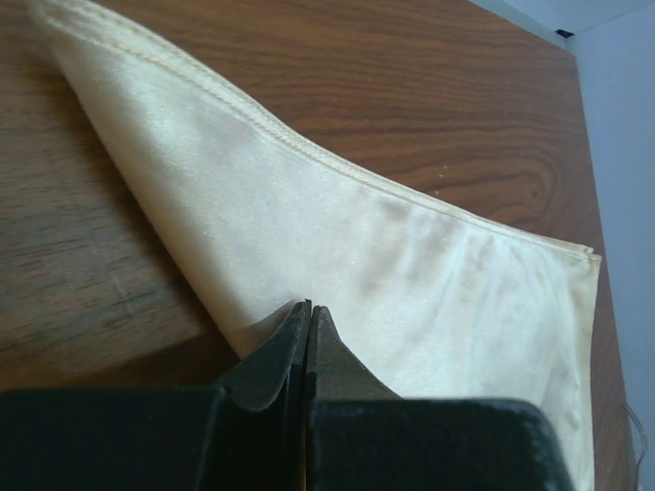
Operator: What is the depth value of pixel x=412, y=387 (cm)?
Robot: about 19.5 cm
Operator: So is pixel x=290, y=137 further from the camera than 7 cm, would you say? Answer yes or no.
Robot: yes
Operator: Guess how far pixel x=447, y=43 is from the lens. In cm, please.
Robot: about 25.8 cm
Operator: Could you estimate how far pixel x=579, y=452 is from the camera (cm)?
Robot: about 35.4 cm
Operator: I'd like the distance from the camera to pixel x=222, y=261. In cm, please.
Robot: about 12.7 cm
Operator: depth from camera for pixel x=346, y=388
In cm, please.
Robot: about 7.6 cm
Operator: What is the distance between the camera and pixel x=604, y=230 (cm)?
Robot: about 58.8 cm
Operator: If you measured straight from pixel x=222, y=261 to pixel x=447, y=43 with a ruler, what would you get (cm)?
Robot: about 22.0 cm
